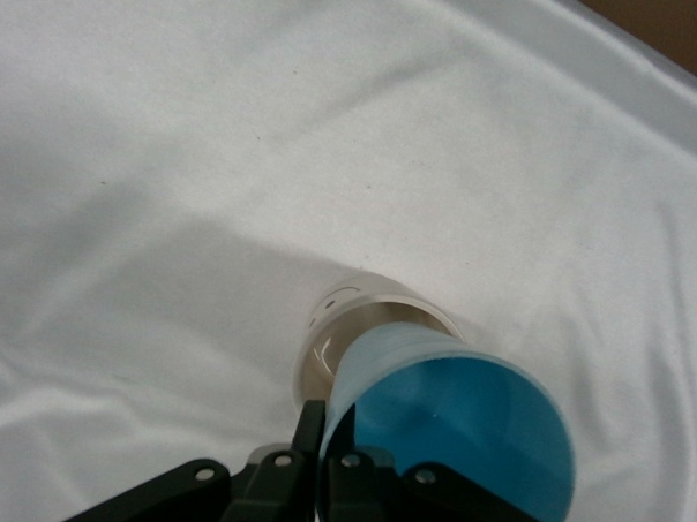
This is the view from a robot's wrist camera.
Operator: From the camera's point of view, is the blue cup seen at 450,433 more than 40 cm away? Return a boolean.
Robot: false
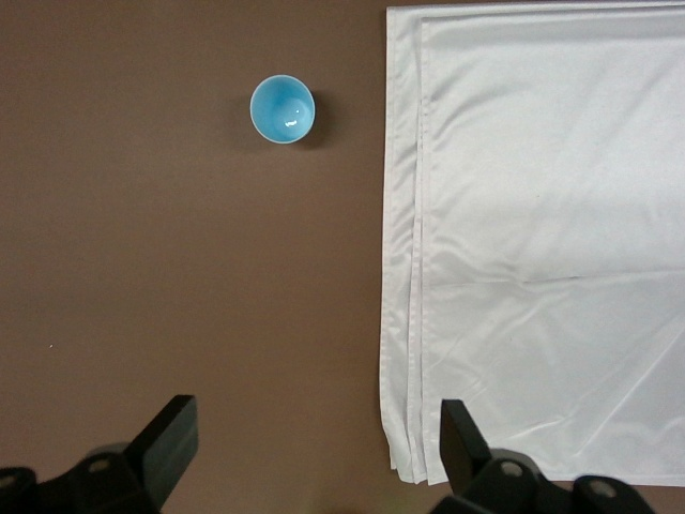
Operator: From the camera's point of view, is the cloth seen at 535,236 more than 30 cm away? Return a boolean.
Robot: true
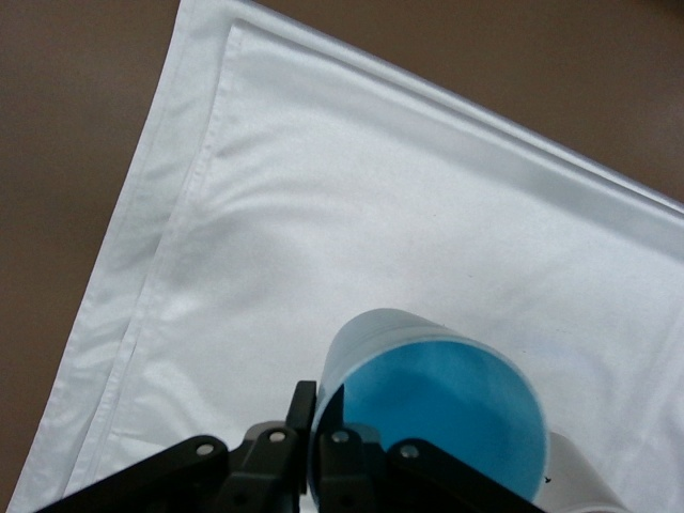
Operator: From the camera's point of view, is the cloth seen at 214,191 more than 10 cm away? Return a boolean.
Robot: true
